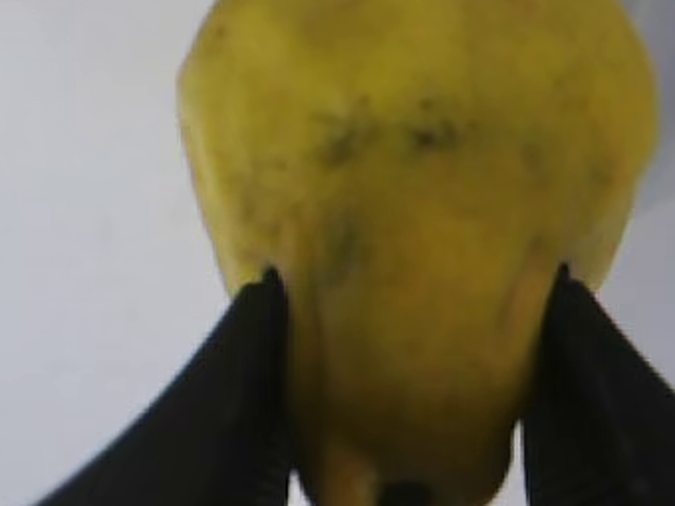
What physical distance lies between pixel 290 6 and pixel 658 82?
82 millimetres

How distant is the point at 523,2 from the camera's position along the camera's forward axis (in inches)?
4.75

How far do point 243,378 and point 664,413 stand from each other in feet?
0.127

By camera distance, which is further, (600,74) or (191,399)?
(600,74)

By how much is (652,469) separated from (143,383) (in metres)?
0.145

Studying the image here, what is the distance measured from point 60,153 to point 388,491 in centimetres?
11.0

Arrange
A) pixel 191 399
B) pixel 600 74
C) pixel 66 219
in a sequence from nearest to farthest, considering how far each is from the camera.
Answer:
pixel 191 399 < pixel 600 74 < pixel 66 219

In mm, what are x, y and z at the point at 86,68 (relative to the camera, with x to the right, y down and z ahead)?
(-46, -34, 182)

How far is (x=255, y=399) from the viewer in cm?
9.3

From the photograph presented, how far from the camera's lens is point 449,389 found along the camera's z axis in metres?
0.104

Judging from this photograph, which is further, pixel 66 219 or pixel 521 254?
pixel 66 219

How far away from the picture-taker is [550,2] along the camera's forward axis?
12.4cm

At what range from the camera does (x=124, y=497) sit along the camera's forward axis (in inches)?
3.07

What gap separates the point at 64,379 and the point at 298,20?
0.381ft

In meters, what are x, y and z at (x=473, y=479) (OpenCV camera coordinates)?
(0.015, 0.024, 0.108)

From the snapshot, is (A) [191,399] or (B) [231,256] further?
(B) [231,256]

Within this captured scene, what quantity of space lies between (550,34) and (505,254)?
32mm

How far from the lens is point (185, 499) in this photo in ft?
0.253

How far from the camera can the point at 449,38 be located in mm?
114

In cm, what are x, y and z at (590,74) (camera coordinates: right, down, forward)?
(3.3, -2.3, 12.4)

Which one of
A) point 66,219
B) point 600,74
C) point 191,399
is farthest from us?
point 66,219

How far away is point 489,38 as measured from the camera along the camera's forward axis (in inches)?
4.55

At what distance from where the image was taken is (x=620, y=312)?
19.2 centimetres
